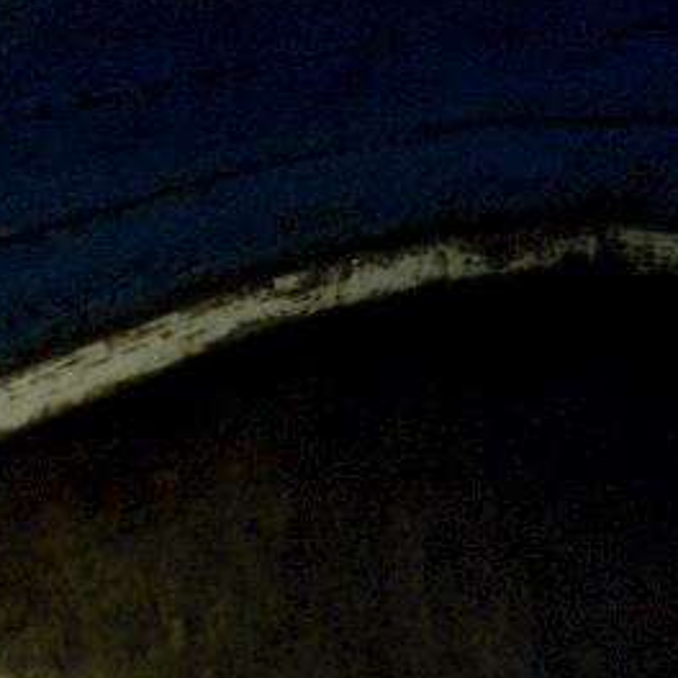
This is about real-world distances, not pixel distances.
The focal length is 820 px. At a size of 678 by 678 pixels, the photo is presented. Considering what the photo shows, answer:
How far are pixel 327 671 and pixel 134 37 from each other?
1.34m

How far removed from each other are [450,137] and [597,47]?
1.28 feet

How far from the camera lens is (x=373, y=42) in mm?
1426

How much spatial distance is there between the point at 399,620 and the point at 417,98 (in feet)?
3.71

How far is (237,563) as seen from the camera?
1987mm

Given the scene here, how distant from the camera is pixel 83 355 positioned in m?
2.00

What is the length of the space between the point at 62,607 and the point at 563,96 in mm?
1463

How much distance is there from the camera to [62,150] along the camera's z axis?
1.39m

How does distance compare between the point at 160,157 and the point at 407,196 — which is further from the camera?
the point at 407,196

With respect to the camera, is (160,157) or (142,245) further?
(142,245)

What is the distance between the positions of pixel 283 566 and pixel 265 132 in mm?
957

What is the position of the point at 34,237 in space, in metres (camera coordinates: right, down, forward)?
(-0.52, -0.20, 1.57)

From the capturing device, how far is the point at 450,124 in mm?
1756

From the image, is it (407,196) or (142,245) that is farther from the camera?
(407,196)

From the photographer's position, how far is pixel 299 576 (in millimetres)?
1989

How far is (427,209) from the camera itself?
2088mm

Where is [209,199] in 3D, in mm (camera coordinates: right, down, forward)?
(-252, -293, 1712)

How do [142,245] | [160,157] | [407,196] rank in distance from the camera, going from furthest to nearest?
[407,196], [142,245], [160,157]

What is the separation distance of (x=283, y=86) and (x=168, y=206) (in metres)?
0.35

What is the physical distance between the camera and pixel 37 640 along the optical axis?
1897 mm

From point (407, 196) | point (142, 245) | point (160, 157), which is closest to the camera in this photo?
point (160, 157)

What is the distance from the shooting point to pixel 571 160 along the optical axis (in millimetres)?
1996

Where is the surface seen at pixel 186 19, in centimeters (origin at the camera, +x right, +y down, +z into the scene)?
(-23, -48, 123)
